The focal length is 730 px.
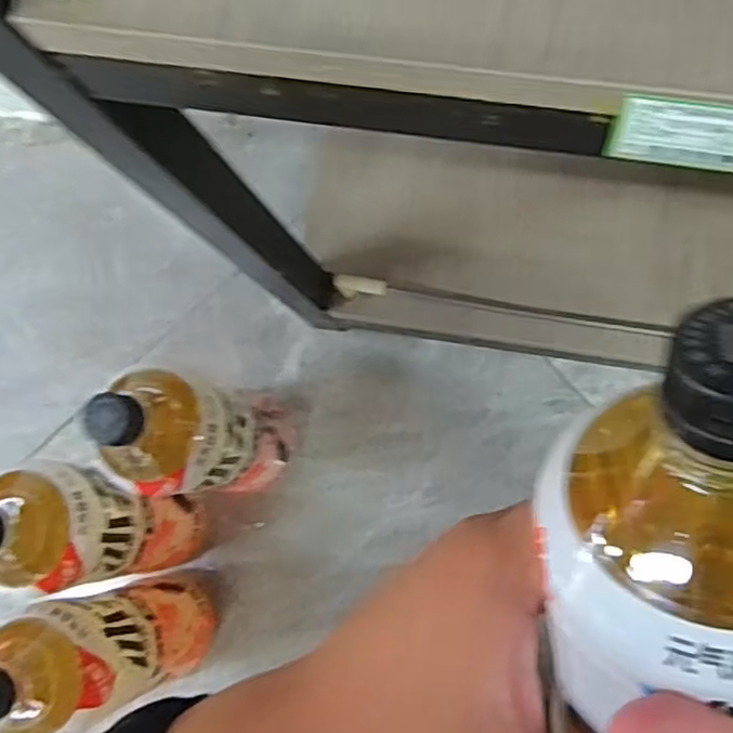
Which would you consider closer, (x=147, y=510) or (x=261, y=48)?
(x=261, y=48)

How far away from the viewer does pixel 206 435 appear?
460mm

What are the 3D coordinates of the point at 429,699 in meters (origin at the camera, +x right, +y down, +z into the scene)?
(0.019, 0.097, 0.208)

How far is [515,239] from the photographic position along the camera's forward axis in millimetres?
552

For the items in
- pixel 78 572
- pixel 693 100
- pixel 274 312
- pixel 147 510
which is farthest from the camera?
pixel 274 312

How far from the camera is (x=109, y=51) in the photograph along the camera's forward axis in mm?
226

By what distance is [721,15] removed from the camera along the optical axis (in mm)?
189

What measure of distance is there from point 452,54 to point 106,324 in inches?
21.15

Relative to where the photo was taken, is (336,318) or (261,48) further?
(336,318)

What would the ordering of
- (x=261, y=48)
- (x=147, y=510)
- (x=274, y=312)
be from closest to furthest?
(x=261, y=48) → (x=147, y=510) → (x=274, y=312)

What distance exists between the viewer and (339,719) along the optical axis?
0.22 meters

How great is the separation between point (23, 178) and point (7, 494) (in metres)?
0.36

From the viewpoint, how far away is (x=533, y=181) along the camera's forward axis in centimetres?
55.2

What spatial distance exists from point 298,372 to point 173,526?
159 mm

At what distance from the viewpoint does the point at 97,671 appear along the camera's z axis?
1.489ft

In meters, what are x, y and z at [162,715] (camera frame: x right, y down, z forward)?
(-0.068, 0.119, 0.254)

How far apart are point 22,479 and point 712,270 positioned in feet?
1.60

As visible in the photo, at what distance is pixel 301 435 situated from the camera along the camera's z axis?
24.71 inches

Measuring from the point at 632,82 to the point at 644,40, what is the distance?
1.2cm

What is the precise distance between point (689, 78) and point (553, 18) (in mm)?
40

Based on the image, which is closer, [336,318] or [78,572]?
[78,572]

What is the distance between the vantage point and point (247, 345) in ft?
2.10

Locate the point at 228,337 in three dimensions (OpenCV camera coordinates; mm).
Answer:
(-115, -24, 648)
